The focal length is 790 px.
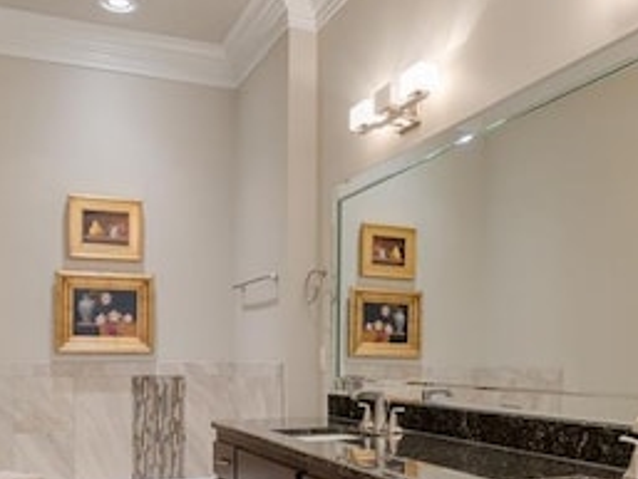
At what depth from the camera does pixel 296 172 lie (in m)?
3.65

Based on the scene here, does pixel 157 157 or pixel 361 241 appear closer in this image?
pixel 361 241

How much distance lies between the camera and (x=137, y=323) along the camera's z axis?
4.20 meters

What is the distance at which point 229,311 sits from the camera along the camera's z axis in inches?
173

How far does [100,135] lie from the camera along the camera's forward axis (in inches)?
170

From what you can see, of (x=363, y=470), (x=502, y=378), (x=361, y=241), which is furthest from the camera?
(x=361, y=241)

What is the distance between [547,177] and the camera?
2208 mm

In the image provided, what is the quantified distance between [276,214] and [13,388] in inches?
61.5

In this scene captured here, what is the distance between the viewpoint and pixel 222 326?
14.3 feet

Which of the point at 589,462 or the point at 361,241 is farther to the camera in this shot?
the point at 361,241

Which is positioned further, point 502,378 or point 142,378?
point 142,378

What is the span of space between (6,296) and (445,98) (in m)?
2.47

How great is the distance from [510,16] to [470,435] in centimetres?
129

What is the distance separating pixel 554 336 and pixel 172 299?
2.61m

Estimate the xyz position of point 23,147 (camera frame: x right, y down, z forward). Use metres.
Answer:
(-1.45, -0.43, 4.15)

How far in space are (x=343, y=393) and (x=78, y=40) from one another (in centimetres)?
231

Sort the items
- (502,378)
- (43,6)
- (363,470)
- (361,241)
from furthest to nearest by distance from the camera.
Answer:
(43,6) > (361,241) > (502,378) > (363,470)

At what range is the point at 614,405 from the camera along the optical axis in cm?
186

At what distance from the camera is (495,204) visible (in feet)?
8.01

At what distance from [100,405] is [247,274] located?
3.31ft

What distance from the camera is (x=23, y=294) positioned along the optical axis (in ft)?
13.3

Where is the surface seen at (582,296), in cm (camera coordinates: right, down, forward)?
(70, 15, 203)

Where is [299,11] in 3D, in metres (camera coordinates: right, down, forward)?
(-0.07, -1.00, 3.72)
